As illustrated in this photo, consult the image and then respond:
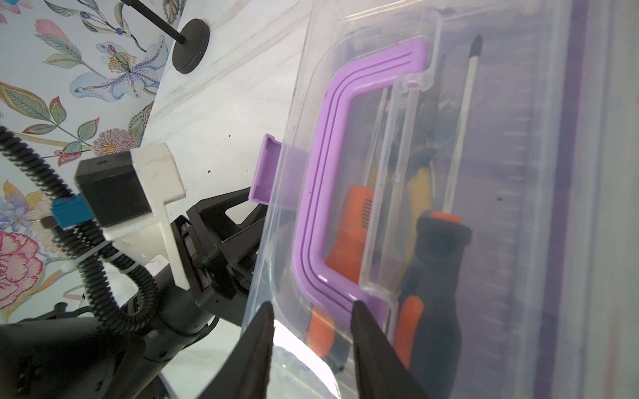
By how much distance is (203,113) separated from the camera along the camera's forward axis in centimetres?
42.6

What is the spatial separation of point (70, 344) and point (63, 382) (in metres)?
0.018

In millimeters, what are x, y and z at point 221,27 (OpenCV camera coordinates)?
(-179, -304, 448)

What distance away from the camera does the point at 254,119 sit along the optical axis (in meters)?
0.346

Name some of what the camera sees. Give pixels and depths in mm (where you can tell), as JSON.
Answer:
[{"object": "orange screwdriver", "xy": [353, 234]}, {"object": "purple latch", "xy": [265, 169]}, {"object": "purple handle", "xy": [321, 193], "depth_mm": 120}]

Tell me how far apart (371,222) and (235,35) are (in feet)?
1.489

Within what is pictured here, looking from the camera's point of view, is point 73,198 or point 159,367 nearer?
point 73,198

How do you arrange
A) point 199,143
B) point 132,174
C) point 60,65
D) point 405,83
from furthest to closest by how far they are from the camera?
1. point 60,65
2. point 199,143
3. point 132,174
4. point 405,83

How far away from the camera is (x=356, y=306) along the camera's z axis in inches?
3.45

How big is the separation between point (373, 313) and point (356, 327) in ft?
0.063

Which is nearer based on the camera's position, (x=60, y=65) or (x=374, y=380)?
(x=374, y=380)

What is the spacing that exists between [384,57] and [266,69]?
29.1 cm

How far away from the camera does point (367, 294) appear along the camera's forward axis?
101 millimetres

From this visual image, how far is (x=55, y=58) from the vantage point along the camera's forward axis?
45.1cm

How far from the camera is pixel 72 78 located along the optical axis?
1.563ft

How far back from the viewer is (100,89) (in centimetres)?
51.4

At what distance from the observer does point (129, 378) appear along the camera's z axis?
14.7 cm

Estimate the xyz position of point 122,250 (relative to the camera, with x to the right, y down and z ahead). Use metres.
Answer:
(-0.120, 0.037, 0.142)
